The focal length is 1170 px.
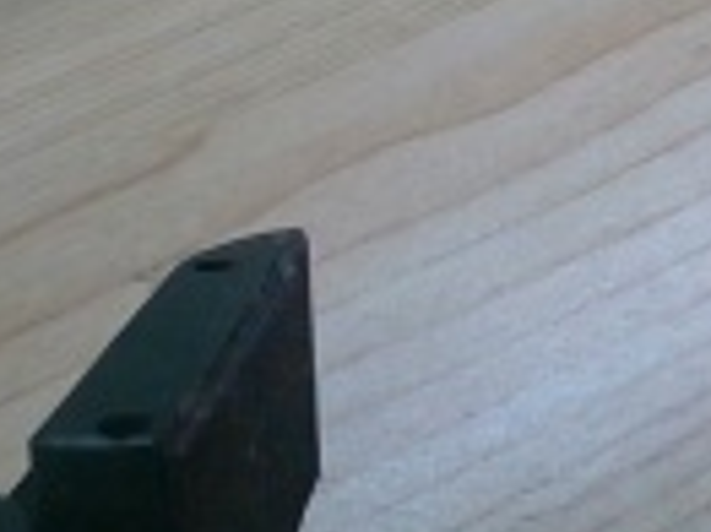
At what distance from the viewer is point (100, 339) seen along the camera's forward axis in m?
0.16

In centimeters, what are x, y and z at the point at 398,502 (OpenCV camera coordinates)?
(0.6, 2.8, 14.0)

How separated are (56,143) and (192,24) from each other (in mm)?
29

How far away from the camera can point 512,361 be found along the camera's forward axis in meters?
0.15

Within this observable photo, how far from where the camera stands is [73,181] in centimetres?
17.1

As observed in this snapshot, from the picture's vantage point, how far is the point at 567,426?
143 mm

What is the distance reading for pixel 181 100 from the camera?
0.584 feet

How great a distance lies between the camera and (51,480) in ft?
0.24

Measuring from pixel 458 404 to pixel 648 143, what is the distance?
0.164ft

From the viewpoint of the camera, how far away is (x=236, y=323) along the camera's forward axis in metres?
0.09

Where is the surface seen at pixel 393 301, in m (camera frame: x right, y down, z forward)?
(0.006, 0.005, 0.155)

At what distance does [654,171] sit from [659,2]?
0.113 ft

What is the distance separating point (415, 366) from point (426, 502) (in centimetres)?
1.8

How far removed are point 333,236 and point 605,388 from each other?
0.140 ft

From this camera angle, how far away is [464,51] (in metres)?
0.18

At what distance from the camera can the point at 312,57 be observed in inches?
7.11

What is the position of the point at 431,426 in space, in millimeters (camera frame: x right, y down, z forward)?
(10, 20, 145)
